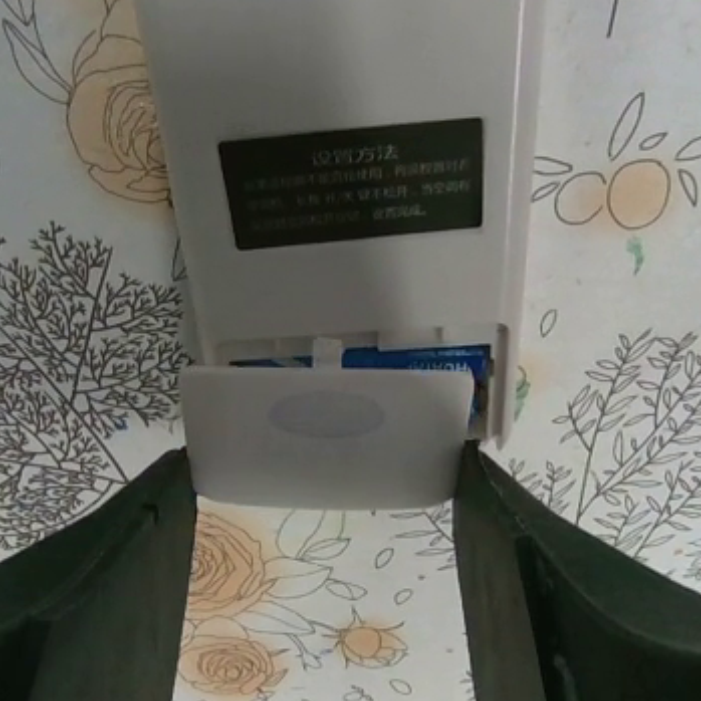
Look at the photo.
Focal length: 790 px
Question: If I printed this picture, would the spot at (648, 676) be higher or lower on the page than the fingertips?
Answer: Lower

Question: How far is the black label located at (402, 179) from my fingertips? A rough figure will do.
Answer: Approximately 2 in

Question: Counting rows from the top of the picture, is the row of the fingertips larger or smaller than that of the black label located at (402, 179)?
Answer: Larger

